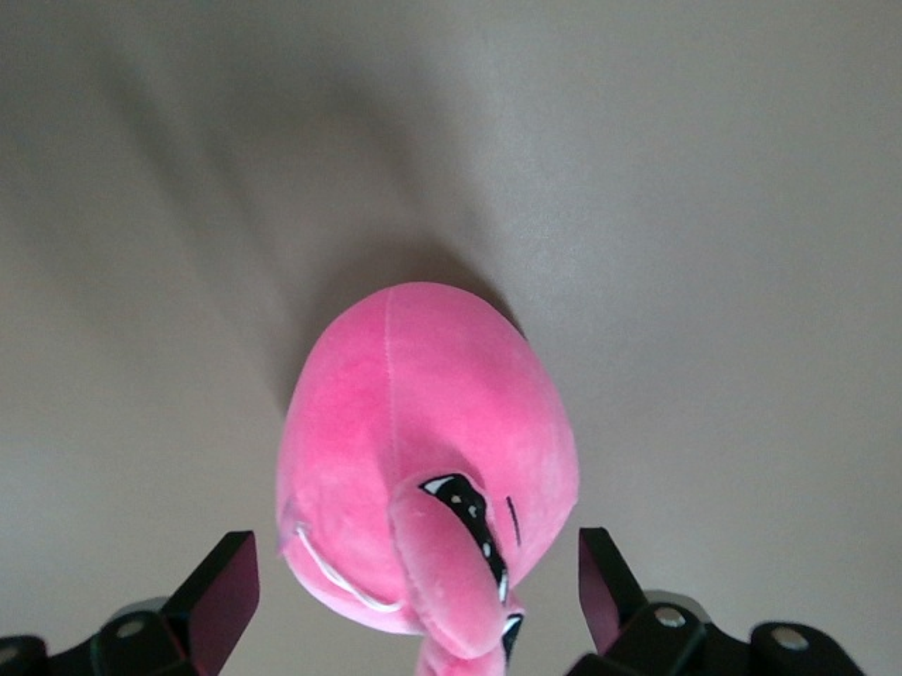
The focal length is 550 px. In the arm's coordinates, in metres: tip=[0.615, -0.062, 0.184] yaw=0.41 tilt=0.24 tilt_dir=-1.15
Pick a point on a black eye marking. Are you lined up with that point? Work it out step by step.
Black eye marking: pixel (453, 489)
Where the gripper would land: (425, 435)
Error right in the picture ≈ 0.012 m
Error up in the picture ≈ -0.011 m
Picture right, in the arm's axes = (cos(yaw), sin(yaw)) = (cos(0.41), sin(0.41)) = (0.917, 0.399)
Picture up, in the arm's axes = (-sin(yaw), cos(yaw)) = (-0.399, 0.917)
Move = error right × picture right + error up × picture up = 0.012 × (0.917, 0.399) + (-0.011) × (-0.399, 0.917) = (0.015, -0.005) m
Goal = tip + move = (0.615, -0.062) + (0.015, -0.005) = (0.630, -0.067) m
Distance to move = √(0.015² + (-0.005)²) = 0.016 m
Lined up (within 0.02 m)? 0.016 < 0.02, so yes
